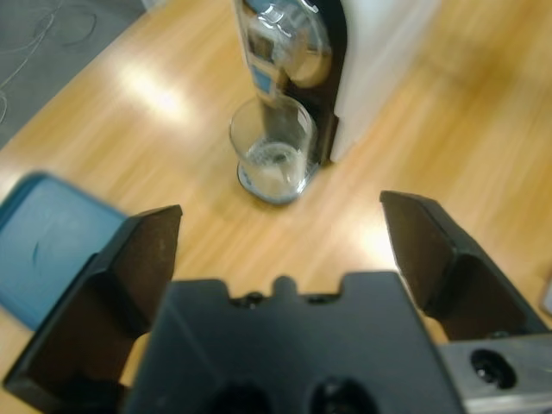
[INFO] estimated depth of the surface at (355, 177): 32.2 centimeters.
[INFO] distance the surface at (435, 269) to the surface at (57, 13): 245.5 centimeters.
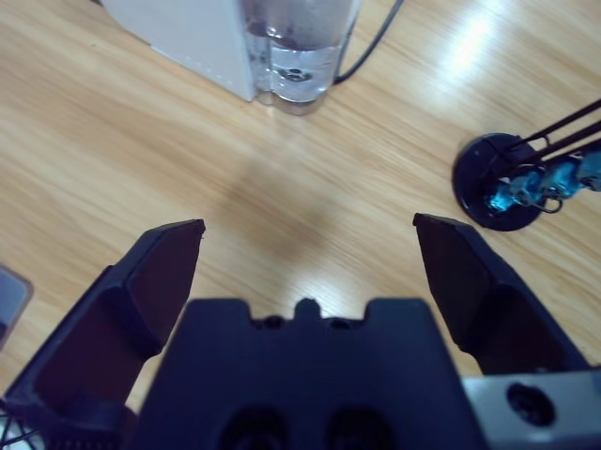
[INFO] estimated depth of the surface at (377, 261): 29.5 centimeters.
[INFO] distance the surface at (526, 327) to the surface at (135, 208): 31.5 centimeters.
